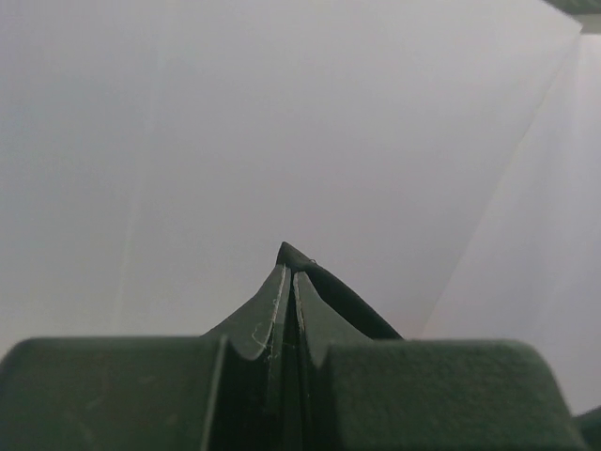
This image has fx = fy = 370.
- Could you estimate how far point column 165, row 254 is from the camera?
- 0.685 m.
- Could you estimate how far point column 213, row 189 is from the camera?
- 0.665 m.
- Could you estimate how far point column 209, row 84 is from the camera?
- 0.586 m.
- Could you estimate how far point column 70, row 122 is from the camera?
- 0.537 m.
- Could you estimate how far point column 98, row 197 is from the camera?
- 0.597 m.
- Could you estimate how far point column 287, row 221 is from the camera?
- 0.751 m.
